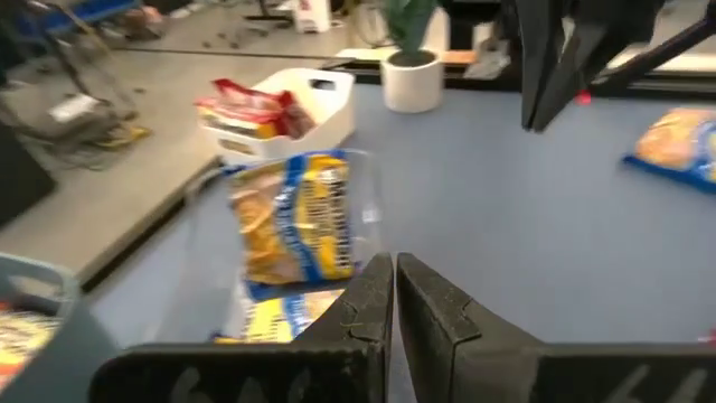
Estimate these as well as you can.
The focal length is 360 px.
From where the picture was taken, pixel x=134, y=158 is about 2.3 meters away.
Between pixel x=283, y=50 and pixel x=125, y=209, the object deeper in the scene is pixel x=283, y=50.
In camera coordinates, pixel x=44, y=28 has a depth of 2.6 meters.
Seen from the camera, of pixel x=27, y=191 and pixel x=363, y=331 the further one is pixel x=27, y=191.
In this image, the depth of pixel x=122, y=29 is roughly 4.3 meters.
